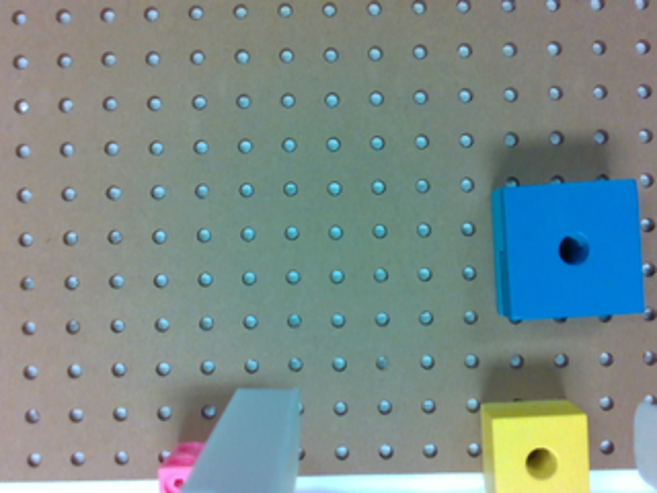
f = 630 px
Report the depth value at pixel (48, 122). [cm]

36.1

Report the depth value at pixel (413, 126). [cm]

36.0

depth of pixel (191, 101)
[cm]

36.0

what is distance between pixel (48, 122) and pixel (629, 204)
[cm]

32.1

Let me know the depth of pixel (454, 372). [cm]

36.1

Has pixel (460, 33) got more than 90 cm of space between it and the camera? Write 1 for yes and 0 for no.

0

